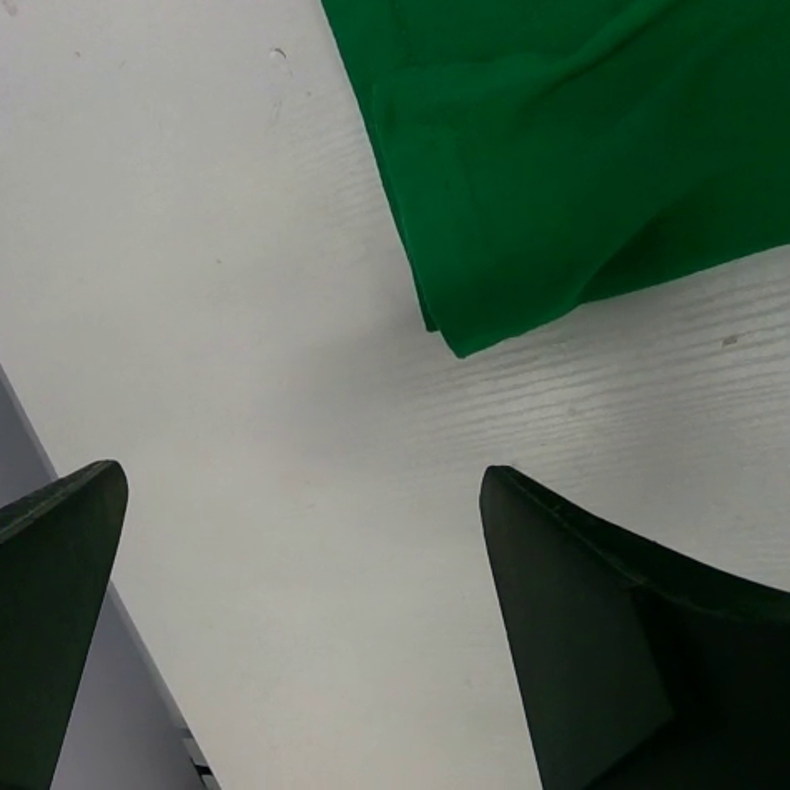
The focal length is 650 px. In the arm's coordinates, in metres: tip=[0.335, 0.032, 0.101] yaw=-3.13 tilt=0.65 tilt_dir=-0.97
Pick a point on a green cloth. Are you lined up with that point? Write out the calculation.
Green cloth: at (582, 145)
Where the gripper would land, going straight down: (408, 369)
Error right in the picture ≈ 0.048 m
Error up in the picture ≈ 0.072 m
Picture right, in the arm's axes = (cos(yaw), sin(yaw)) = (cos(-3.13), sin(-3.13)) = (-1.000, -0.012)
Picture up, in the arm's axes = (-sin(yaw), cos(yaw)) = (0.012, -1.000)
Move = error right × picture right + error up × picture up = 0.048 × (-1.000, -0.012) + 0.072 × (0.012, -1.000) = (-0.047, -0.073) m
Goal = tip + move = (0.335, 0.032) + (-0.047, -0.073) = (0.288, -0.041) m
Length of the move = √((-0.047)² + (-0.073)²) = 0.087 m
Lined up (within 0.02 m)? 0.087 ≥ 0.02, so no
